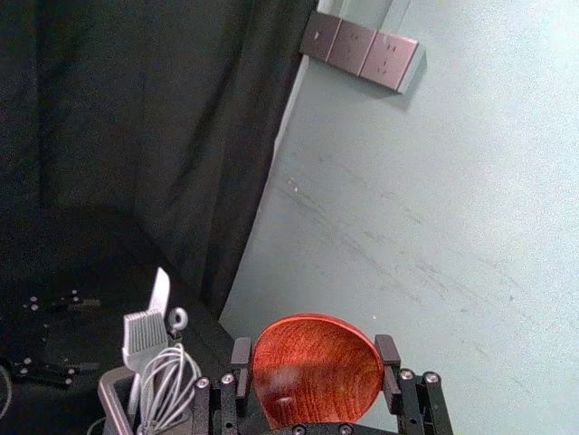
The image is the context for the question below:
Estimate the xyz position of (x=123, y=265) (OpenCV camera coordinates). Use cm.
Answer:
(-32.0, 9.2, 68.6)

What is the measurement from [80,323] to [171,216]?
0.416 m

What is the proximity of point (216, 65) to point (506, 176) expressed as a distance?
1.964ft

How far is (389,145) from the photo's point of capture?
71.5cm

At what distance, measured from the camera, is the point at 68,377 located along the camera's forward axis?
382 millimetres

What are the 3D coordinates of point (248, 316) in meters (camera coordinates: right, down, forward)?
(-0.122, 0.295, 1.069)

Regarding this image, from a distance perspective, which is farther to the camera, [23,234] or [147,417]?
[23,234]

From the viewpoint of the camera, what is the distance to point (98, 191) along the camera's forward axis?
0.788 m

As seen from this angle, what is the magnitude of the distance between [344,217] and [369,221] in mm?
63

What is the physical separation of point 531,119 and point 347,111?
1.112ft

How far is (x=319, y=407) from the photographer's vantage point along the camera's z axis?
151 millimetres

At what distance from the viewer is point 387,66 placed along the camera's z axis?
681mm

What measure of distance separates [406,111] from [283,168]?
337 mm

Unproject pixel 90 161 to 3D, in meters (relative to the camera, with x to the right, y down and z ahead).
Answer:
(-0.416, -0.118, 0.740)

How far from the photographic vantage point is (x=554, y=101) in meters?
0.534

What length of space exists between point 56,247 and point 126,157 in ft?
0.772

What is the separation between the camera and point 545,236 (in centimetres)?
56.1

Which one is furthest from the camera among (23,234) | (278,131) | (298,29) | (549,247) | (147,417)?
(278,131)

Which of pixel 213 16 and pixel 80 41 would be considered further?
pixel 213 16

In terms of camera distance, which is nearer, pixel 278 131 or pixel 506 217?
pixel 506 217

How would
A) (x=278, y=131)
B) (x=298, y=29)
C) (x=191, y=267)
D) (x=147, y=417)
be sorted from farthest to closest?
(x=191, y=267) > (x=278, y=131) > (x=298, y=29) > (x=147, y=417)

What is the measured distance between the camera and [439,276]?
0.681m

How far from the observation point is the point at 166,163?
839mm
